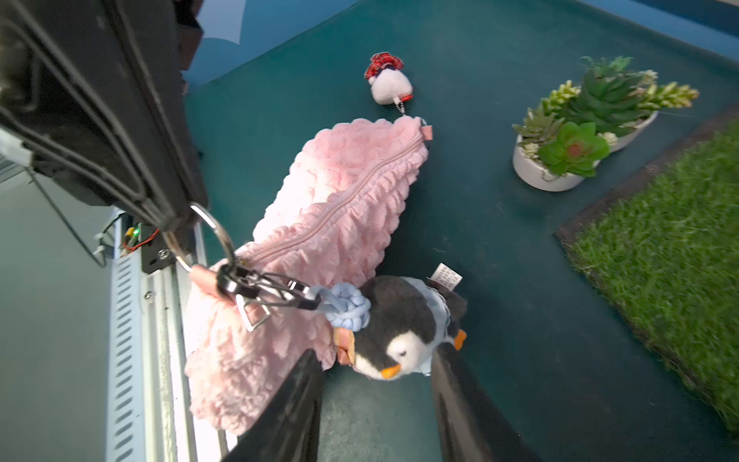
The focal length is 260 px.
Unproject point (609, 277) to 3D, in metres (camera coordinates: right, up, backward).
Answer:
(0.231, -0.051, -0.248)

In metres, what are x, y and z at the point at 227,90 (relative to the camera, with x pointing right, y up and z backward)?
(-0.293, 0.251, -0.537)

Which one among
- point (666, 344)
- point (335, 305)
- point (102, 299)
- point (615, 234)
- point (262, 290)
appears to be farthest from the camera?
point (102, 299)

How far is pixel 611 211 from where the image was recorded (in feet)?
0.906

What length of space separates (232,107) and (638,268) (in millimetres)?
634

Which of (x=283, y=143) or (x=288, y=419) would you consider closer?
(x=288, y=419)

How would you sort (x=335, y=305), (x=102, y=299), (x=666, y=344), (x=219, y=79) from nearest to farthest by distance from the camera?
(x=335, y=305)
(x=666, y=344)
(x=102, y=299)
(x=219, y=79)

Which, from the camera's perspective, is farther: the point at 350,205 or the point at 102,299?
the point at 102,299

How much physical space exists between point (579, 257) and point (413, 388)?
0.675 ft

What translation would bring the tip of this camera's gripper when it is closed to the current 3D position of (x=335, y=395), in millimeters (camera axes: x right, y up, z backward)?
(-38, -106, -155)

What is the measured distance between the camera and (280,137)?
43.9 cm

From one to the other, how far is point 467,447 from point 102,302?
0.482 metres

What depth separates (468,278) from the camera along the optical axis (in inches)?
10.85

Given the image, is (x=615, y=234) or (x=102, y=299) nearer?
(x=615, y=234)

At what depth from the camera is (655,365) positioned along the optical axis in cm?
21.6

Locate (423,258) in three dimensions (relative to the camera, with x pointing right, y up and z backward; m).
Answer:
(0.063, -0.040, -0.296)

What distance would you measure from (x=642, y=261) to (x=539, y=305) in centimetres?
10.5

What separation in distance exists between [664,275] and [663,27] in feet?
1.278

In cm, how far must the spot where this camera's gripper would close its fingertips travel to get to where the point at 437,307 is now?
10.3

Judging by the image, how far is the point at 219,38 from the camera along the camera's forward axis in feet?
1.741

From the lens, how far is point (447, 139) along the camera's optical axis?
36.9cm

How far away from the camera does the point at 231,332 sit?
153 mm

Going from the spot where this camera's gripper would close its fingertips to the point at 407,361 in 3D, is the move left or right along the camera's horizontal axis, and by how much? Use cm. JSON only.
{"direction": "right", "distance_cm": 2.1}

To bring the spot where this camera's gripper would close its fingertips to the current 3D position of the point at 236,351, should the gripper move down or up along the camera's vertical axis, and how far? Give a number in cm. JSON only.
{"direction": "down", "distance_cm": 2.3}

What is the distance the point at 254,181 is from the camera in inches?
15.83

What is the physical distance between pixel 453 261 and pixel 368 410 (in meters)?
0.161

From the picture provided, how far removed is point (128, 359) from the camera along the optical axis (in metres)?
0.305
